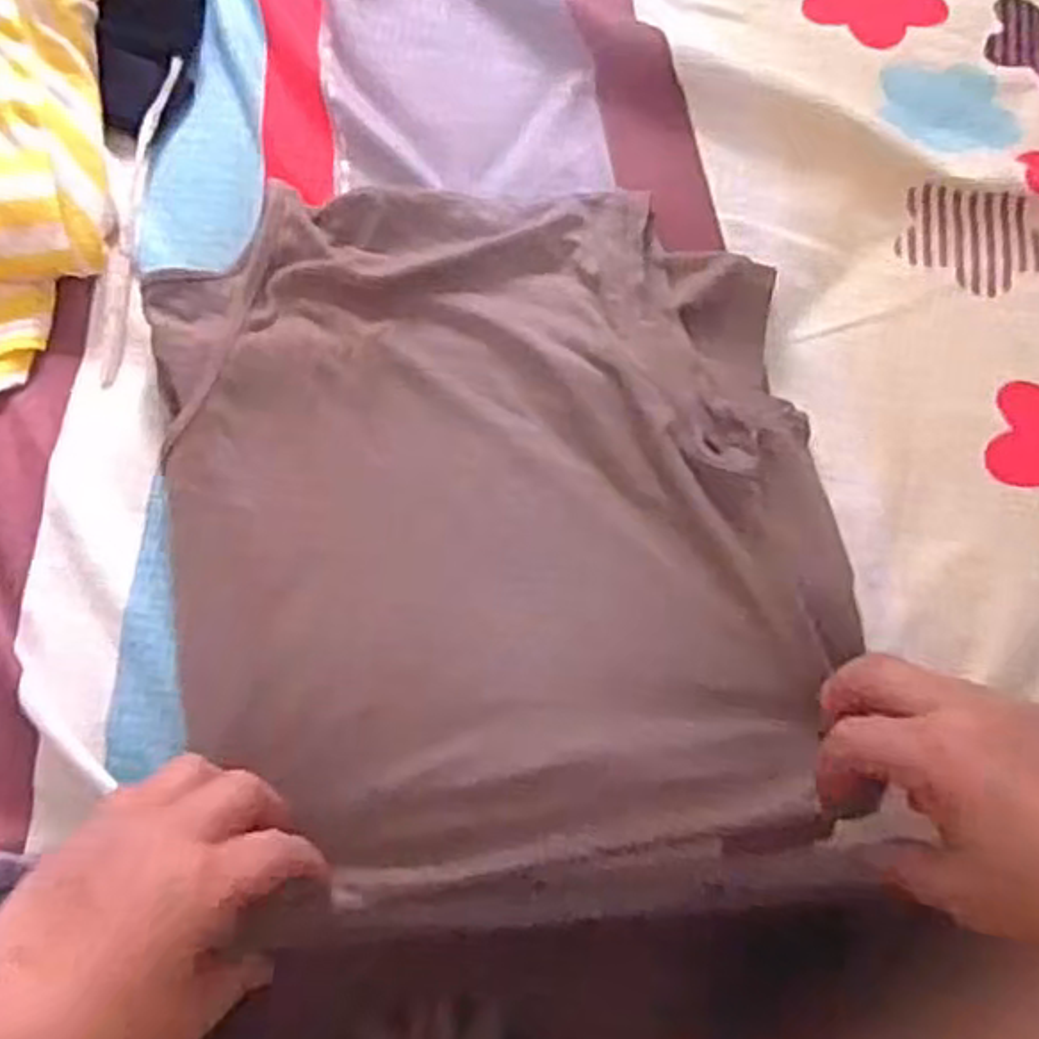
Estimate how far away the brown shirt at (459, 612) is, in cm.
46.6
